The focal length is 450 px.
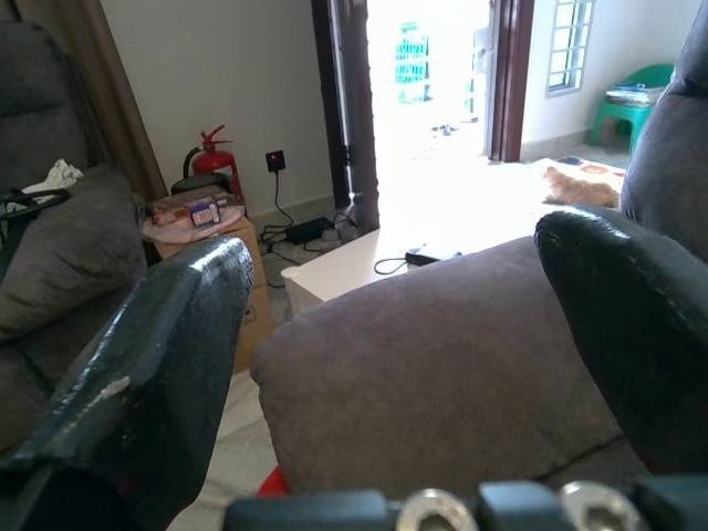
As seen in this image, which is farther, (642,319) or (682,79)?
(682,79)

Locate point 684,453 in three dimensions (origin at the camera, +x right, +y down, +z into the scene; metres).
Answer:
(0.049, 0.028, 0.064)

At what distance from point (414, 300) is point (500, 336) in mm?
104

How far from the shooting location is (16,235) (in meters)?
0.858

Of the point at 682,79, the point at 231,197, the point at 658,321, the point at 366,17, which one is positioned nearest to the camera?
the point at 658,321

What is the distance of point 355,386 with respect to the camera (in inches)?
17.35

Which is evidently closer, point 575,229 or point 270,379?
point 575,229

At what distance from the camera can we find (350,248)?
1.105m

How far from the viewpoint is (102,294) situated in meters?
0.813

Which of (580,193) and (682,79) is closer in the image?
(682,79)

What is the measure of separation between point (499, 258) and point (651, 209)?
245 mm

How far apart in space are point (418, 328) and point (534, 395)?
14.0cm

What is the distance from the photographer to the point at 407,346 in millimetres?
470

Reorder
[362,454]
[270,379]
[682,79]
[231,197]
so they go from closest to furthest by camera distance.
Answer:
[362,454]
[270,379]
[682,79]
[231,197]

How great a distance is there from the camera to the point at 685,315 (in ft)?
0.199

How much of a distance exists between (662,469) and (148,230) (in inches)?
47.59

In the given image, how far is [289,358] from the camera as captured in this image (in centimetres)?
47.8

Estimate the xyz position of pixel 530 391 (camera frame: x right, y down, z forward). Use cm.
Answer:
(18.8, 13.7, 46.5)

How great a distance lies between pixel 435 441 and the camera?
1.391ft

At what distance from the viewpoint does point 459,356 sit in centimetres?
46.7

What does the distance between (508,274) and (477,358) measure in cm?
14.5

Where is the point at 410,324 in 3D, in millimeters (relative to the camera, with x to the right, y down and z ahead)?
(65, 70, 491)

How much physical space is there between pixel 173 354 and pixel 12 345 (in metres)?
0.960
